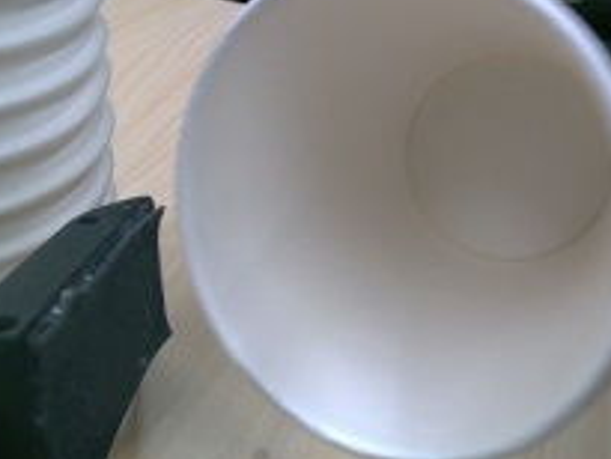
Q: If I'm looking through this camera, how far away is the surface at [171, 254] (m)?
A: ~0.305 m
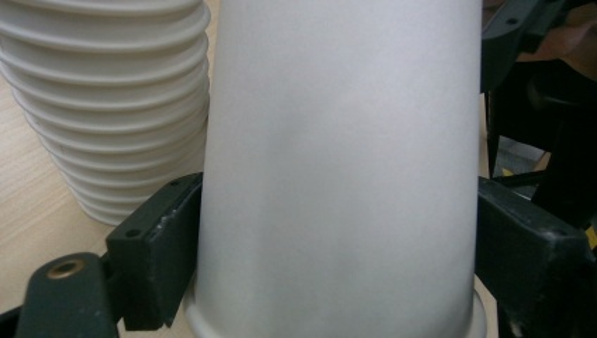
Q: If I'm looking through this camera, how far away is the surface at [482, 189] (m)?
A: ~0.075 m
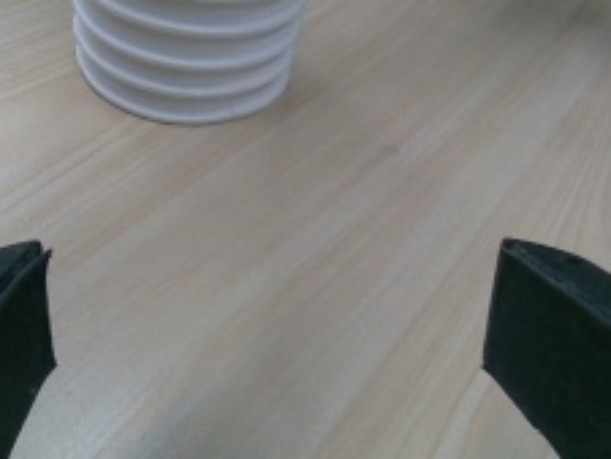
Q: If I'm looking through this camera, how far away is the surface at [96, 397] (m)?
A: ~0.140 m
